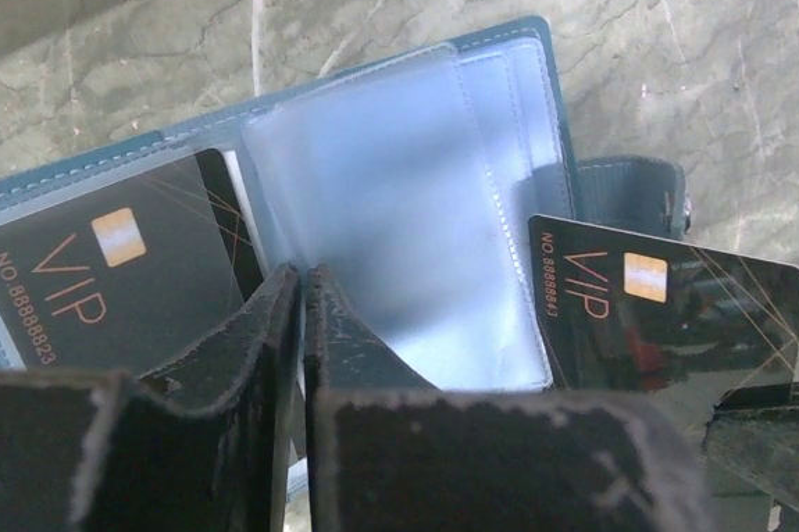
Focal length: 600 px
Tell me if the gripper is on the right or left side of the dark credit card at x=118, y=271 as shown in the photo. right
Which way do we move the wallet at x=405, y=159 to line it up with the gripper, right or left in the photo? left
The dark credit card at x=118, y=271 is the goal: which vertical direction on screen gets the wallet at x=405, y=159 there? down
